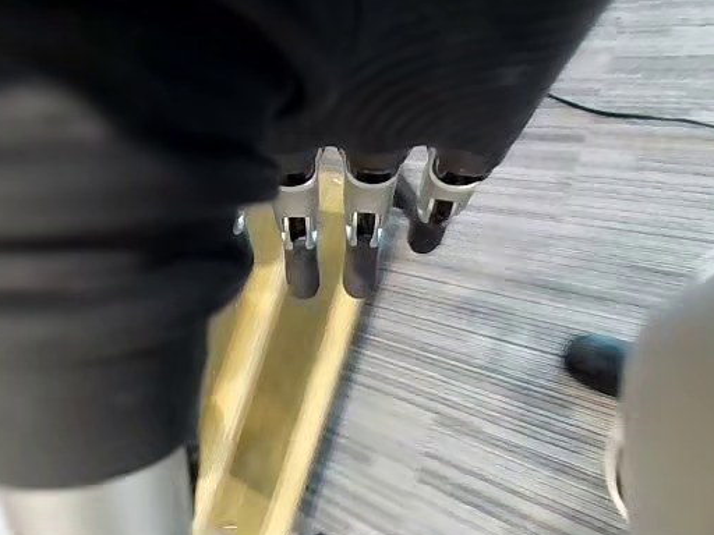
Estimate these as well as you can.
* **far object pixel (296, 247) vs pixel (470, 399):** Pixel (470, 399)
* **pixel (512, 185) distance from pixel (94, 177):** 63.3 centimetres
* **3D dist pixel (470, 399) to pixel (686, 337):** 45.4 centimetres
* **farther from viewpoint pixel (686, 337) vs pixel (94, 177):** Pixel (686, 337)
* **pixel (307, 381) vs pixel (17, 46) farther:** Pixel (307, 381)
* **pixel (512, 185) range from camera:** 61.5 centimetres
